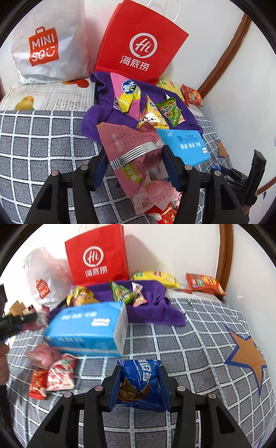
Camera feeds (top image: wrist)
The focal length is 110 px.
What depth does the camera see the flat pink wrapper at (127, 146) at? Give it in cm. 9.5 centimeters
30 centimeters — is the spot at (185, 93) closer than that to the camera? no
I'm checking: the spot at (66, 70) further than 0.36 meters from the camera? no
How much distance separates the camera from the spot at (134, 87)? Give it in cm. 22.6 centimeters
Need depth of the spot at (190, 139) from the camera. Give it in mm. 202 millimeters
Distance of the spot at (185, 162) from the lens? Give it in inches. 6.2 inches
